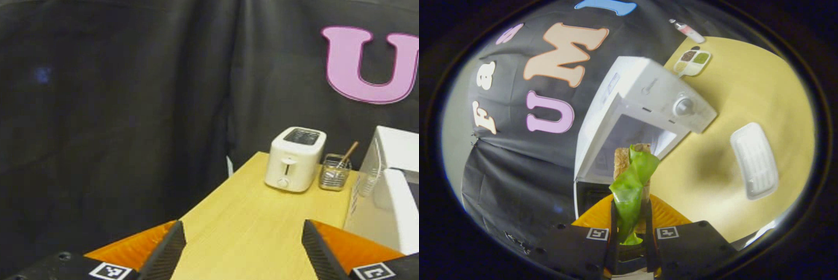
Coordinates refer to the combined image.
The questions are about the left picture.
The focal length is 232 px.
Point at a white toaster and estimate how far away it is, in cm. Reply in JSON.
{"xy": [295, 159], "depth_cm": 58.2}
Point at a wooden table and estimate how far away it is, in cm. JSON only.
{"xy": [246, 235], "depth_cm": 46.8}
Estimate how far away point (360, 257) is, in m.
0.09
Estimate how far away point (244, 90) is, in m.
0.83
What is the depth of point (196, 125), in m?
0.77
